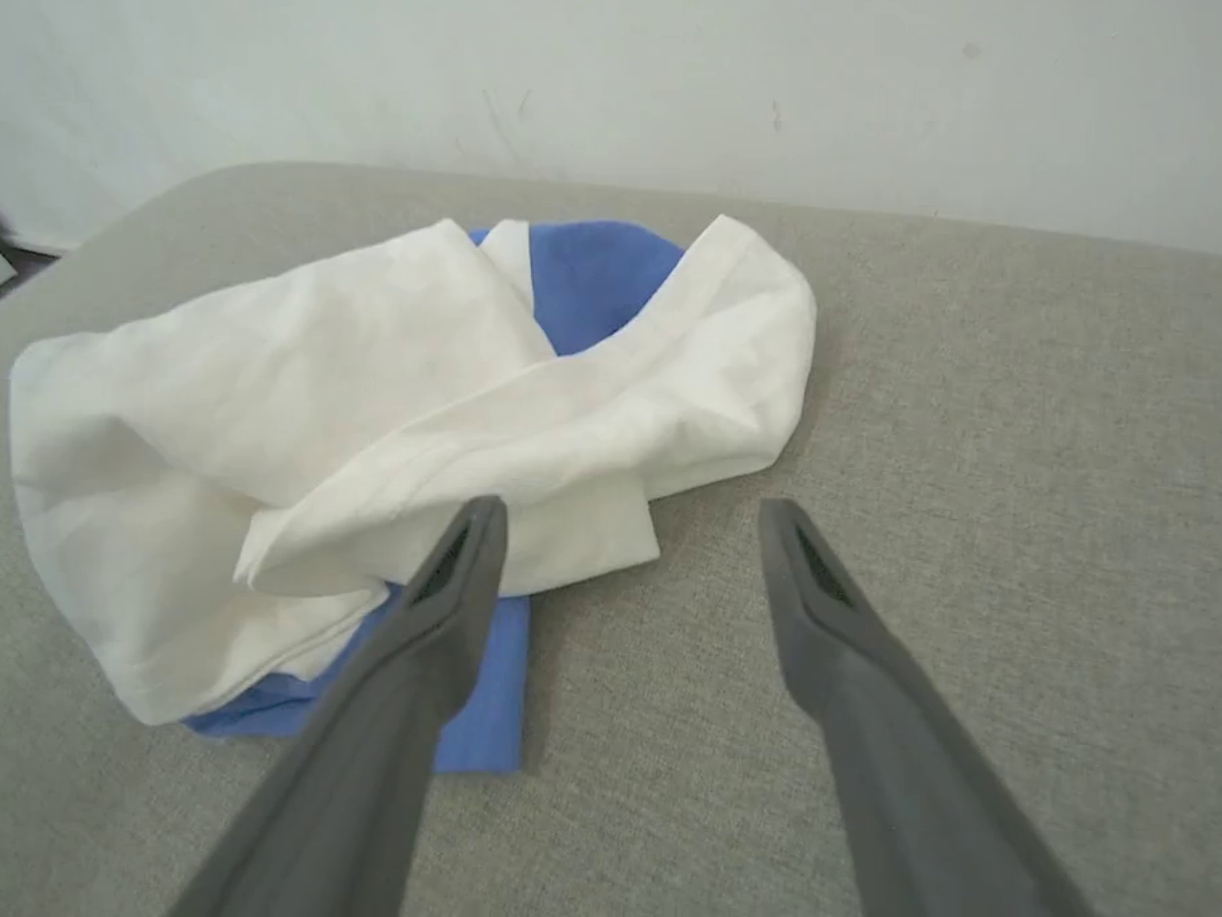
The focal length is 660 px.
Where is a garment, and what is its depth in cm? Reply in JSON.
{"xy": [258, 437], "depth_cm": 17.1}
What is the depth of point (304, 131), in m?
0.751
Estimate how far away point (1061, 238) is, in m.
0.320
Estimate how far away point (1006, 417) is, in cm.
24.0
